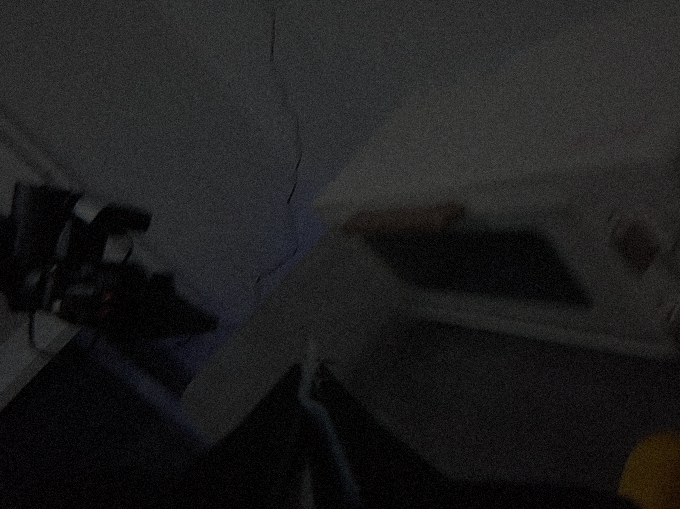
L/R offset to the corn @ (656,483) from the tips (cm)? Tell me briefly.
Probably 20.1 centimeters right.
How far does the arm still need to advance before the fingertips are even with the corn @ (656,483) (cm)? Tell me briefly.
12.9 centimeters or so.
